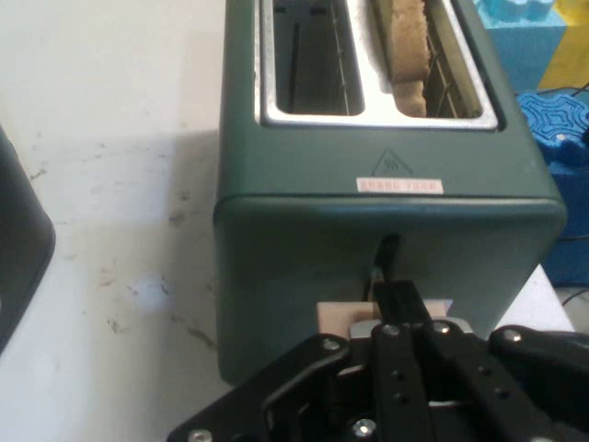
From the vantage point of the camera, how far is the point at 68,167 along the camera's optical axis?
0.40 meters

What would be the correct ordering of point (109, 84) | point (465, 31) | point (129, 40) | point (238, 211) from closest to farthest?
point (238, 211) → point (465, 31) → point (109, 84) → point (129, 40)

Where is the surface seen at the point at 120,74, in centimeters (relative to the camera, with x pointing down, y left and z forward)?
(-12.3, 14.7, 47.1)

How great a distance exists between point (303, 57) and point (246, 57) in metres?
0.11

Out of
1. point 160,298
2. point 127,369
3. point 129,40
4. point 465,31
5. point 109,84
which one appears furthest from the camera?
point 129,40

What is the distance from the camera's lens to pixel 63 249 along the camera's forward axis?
1.159ft

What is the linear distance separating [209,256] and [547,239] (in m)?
0.21

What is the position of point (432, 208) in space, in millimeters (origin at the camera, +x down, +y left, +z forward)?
(-4, -47, 190)

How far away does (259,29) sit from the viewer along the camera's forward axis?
0.811 ft

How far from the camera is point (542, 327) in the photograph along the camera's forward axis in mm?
344

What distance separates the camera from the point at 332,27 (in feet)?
0.96

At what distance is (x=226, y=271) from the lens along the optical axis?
210 millimetres

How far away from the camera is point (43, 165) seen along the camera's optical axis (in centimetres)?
39.8

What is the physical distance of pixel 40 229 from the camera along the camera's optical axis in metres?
0.33

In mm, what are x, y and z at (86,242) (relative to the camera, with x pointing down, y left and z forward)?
(14, 133, 358)

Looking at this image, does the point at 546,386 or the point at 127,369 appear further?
the point at 127,369

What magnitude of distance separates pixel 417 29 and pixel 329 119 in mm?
48

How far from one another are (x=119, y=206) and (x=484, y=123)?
0.25m

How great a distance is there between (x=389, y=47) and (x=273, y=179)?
0.08 m

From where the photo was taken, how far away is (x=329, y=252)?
0.20 meters

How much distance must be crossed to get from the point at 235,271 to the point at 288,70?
0.575ft

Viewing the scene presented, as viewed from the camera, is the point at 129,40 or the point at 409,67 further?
the point at 129,40
